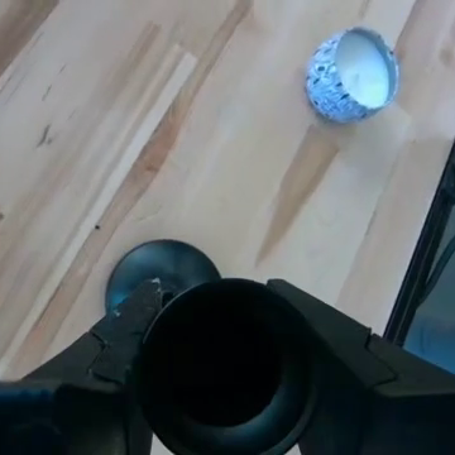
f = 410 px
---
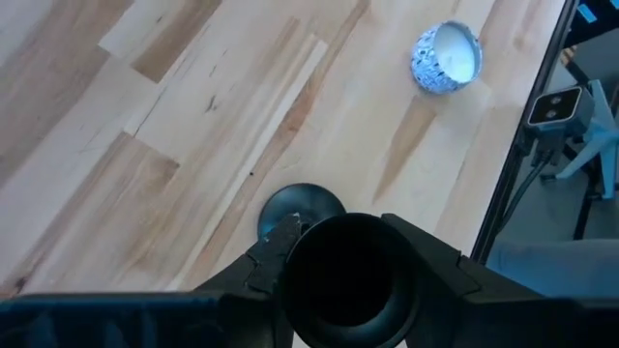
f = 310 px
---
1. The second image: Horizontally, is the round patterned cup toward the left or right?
Right
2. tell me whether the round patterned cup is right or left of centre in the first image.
Right
